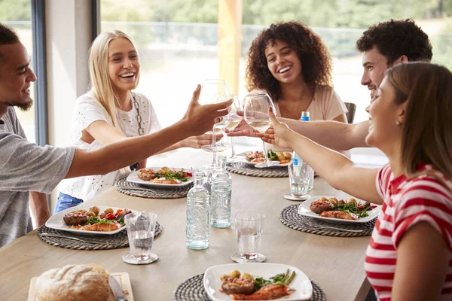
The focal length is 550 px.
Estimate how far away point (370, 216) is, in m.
2.039
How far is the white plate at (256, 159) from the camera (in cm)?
287.3
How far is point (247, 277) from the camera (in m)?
1.396
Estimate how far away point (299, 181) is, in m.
2.336
